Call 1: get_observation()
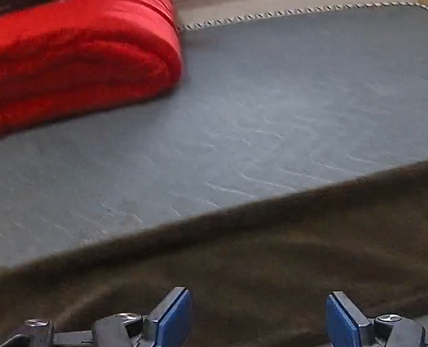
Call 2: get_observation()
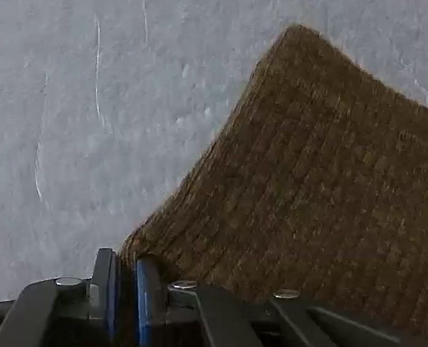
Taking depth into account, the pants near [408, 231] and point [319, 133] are 47 mm apart.
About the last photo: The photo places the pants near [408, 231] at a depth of 146 mm.
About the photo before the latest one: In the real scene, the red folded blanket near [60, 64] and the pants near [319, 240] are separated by 661 mm, point to point.
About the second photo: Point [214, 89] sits 220 mm from the camera.
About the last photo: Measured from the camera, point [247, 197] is 150 mm away.
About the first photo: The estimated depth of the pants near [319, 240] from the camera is 436 mm.
